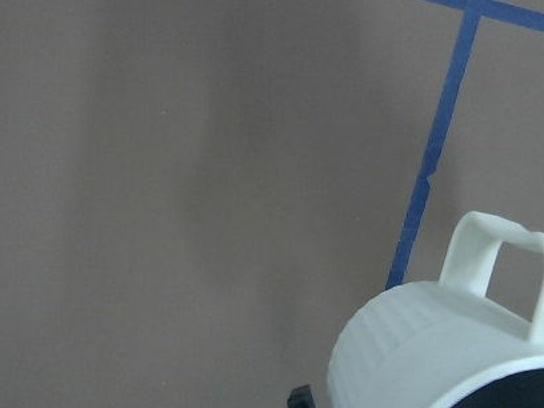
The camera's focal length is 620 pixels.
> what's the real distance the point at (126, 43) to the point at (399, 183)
Around 179 millimeters
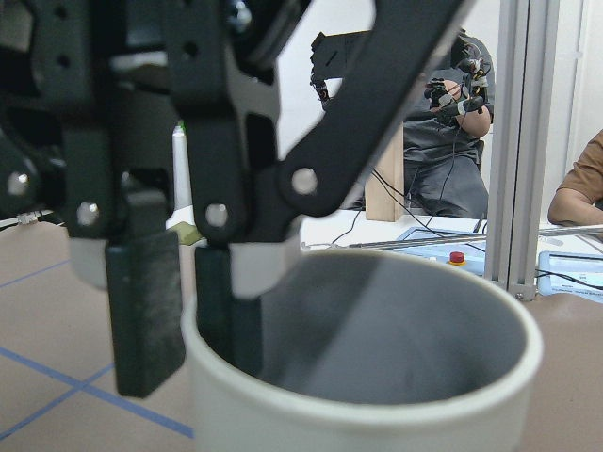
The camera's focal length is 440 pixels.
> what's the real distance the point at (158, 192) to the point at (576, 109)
Around 2457 millimeters
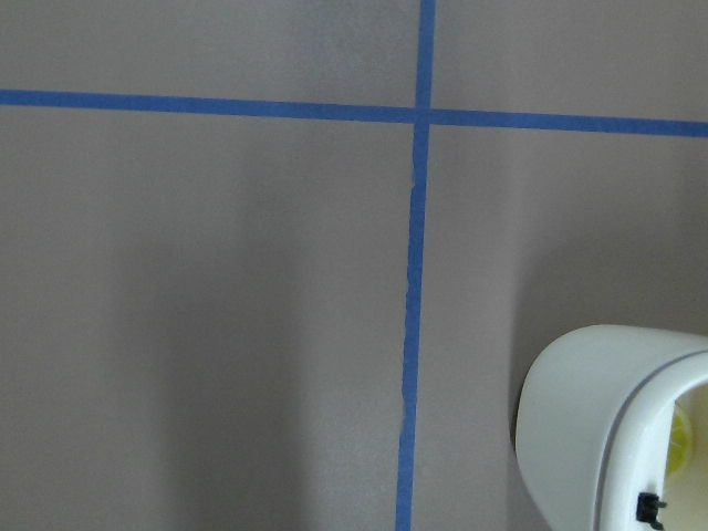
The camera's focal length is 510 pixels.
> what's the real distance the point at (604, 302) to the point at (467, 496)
Around 155 millimeters
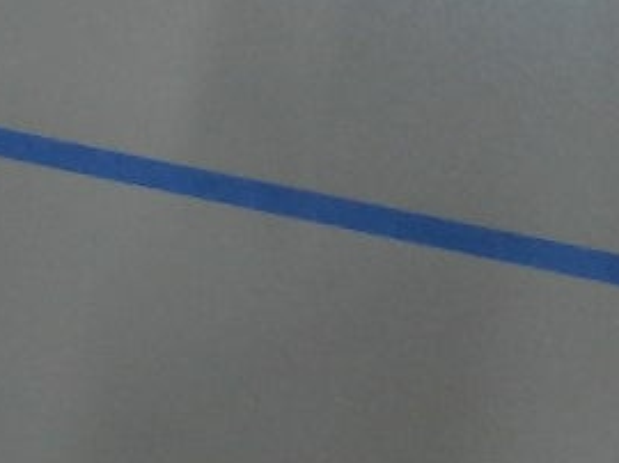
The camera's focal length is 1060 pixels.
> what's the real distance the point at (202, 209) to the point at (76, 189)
Around 45 millimeters
